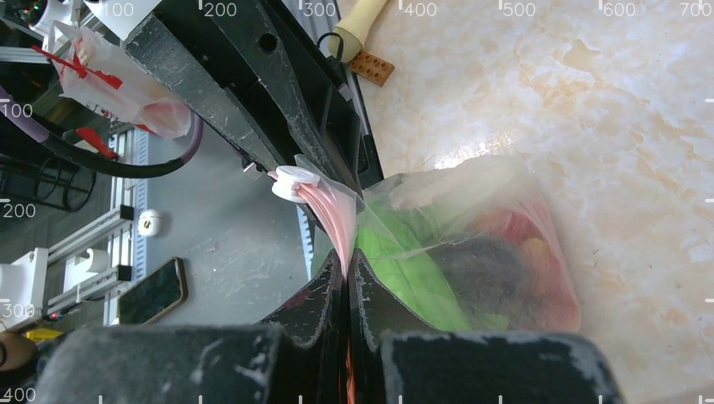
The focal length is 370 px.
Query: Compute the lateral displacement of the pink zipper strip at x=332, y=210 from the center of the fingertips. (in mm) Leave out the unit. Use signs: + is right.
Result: -5
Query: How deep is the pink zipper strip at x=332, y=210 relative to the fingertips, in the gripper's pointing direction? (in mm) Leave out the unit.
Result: 6
